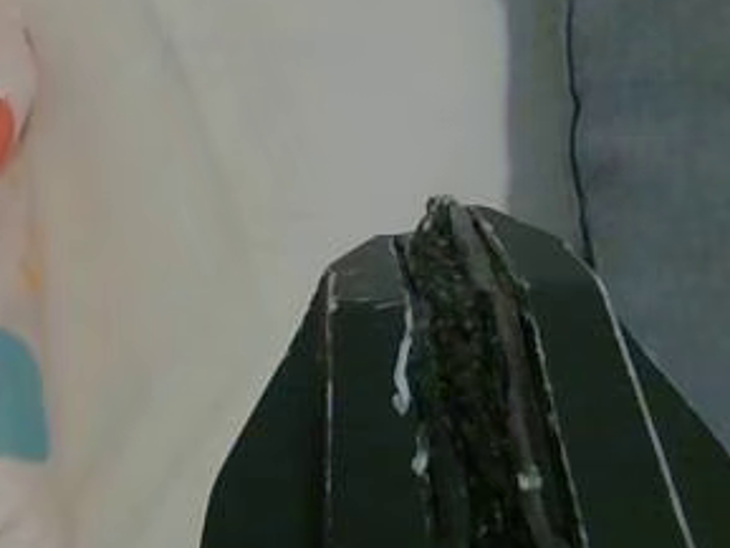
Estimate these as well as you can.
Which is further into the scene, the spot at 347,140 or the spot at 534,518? spot at 347,140
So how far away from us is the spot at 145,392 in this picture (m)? 0.444
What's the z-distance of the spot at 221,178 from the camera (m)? 0.484
